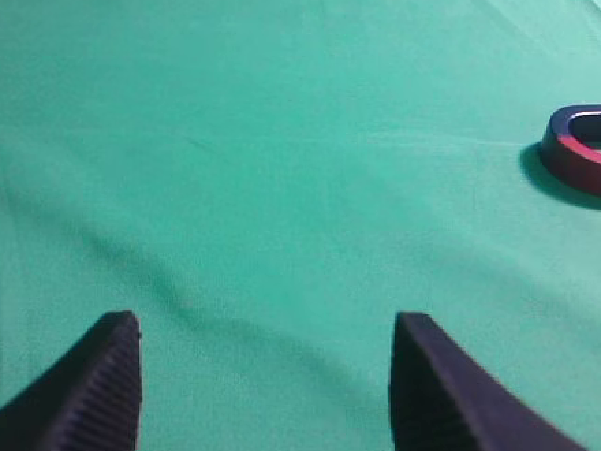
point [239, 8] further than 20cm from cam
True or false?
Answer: True.
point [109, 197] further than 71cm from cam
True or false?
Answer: False.
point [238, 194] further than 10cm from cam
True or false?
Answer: True.
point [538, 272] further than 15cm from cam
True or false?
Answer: True.
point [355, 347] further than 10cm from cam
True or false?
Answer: True.
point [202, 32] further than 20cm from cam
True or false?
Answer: True.
